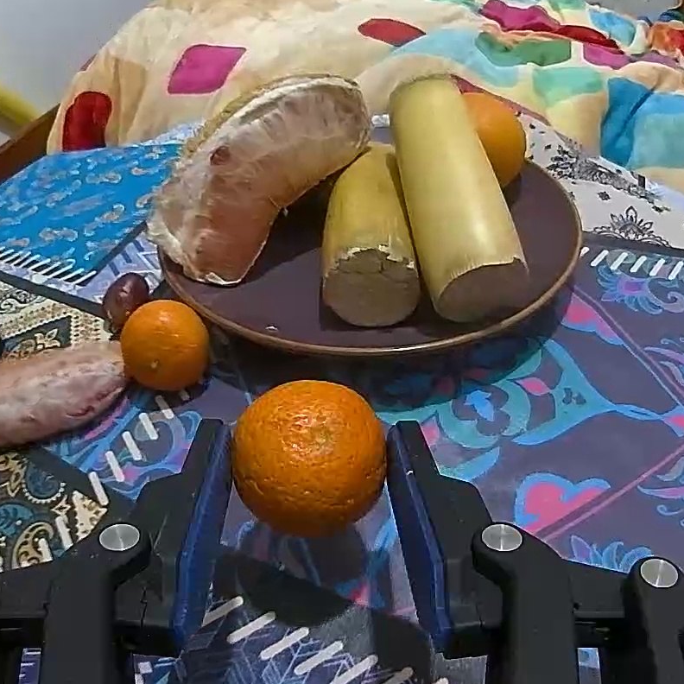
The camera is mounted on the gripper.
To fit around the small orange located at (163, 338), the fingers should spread 3.2cm.
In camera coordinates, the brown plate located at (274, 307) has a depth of 20.8cm.
